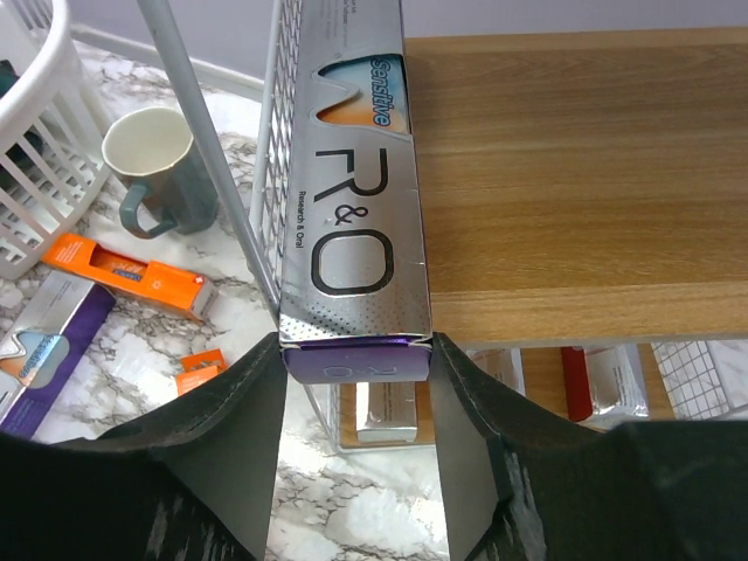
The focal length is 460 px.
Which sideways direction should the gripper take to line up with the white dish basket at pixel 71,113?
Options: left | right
left
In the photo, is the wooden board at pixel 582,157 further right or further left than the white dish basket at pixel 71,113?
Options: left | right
right
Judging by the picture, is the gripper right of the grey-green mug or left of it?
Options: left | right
right
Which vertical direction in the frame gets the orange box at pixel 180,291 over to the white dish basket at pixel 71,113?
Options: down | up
up
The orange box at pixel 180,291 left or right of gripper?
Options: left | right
left
